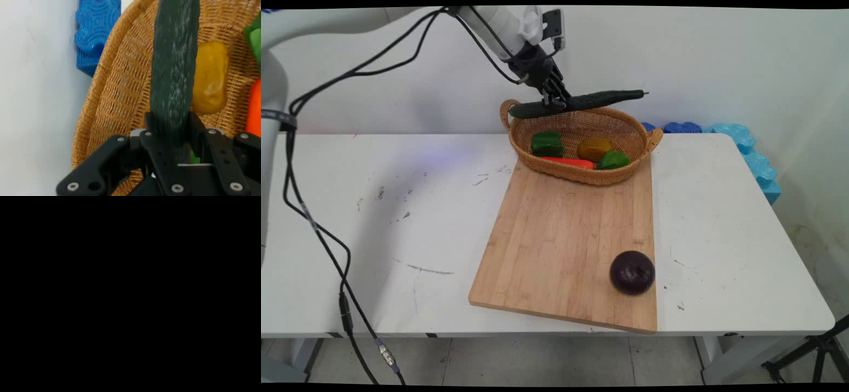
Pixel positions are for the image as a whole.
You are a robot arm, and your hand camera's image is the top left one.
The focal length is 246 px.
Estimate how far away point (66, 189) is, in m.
0.101
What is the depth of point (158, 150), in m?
0.123
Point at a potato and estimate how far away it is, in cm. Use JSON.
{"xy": [210, 78], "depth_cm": 30.5}
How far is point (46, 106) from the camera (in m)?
0.487
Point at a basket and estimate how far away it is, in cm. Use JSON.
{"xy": [118, 102], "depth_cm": 37.0}
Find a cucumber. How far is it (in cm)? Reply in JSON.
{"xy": [175, 73], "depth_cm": 17.1}
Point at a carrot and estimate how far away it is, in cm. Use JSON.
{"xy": [254, 107], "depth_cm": 29.4}
